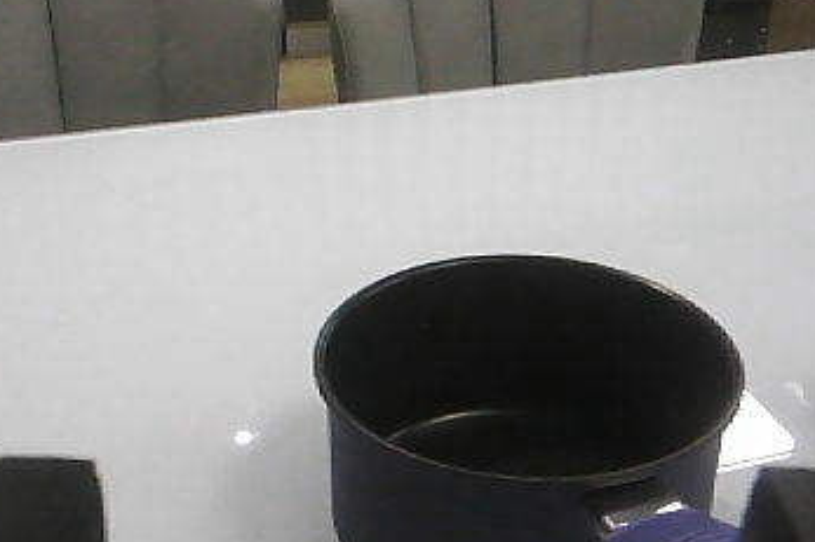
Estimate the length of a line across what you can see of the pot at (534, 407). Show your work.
Physical span: about 14.3 cm
Edge pixels: (332, 449), (717, 449)
Span in the image = 717 - 332 = 385 px
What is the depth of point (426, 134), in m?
0.906
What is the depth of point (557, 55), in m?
1.454
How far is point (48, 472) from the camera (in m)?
0.103
